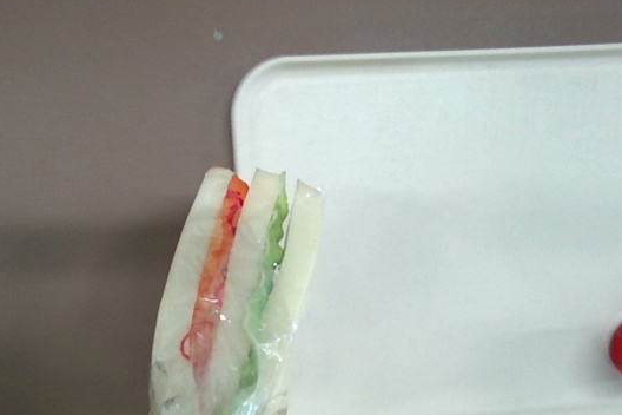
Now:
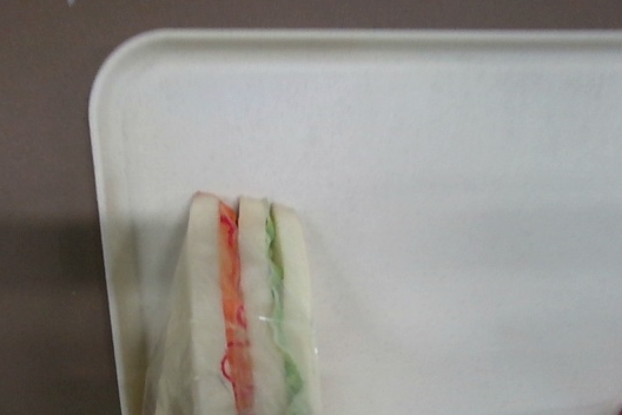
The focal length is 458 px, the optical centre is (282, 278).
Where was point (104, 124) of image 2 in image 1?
[239, 121]
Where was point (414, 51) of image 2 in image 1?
[455, 63]
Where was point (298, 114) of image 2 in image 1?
[372, 111]
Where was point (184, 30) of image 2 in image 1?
[294, 54]
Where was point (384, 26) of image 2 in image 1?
[433, 46]
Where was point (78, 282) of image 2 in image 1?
hidden
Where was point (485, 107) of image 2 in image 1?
[507, 102]
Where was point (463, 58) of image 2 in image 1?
[491, 66]
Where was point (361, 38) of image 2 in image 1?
[416, 55]
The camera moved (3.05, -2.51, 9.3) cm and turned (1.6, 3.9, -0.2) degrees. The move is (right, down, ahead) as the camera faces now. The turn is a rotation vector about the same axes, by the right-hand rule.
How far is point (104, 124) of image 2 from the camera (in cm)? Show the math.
Match in image 1: (239, 121)
Lens distortion: small
With the camera's turn undone = (239, 121) rotated by (-1.6, -3.9, 0.2) degrees = (208, 134)
Parallax in x = 208 − 104 = 104 px
Pixels from centre = 208 − 282 = -74 px
Depth = (focal length × move right − pixels from centre × move ahead) / parallax = (458 × 3.05 − (-74) × 9.3) / 104 = (1396.9 − (-688.2)) / 104 = 2085.1 / 104 = 20.0 cm
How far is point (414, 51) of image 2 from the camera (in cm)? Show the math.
Match in image 1: (455, 63)
Lens distortion: small
With the camera's turn undone = (455, 63) rotated by (-1.6, -3.9, 0.2) degrees = (419, 84)
Parallax in y = 84 − 51 = 33 px
Pixels from centre = 84 − 278 = -194 px
Depth = (focal length × move down − pixels from centre × move ahead) / parallax = (458 × (-2.51) − (-194) × 9.3) / 33 = (-1149.58 − (-1804.2)) / 33 = 654.62 / 33 = 19.8 cm
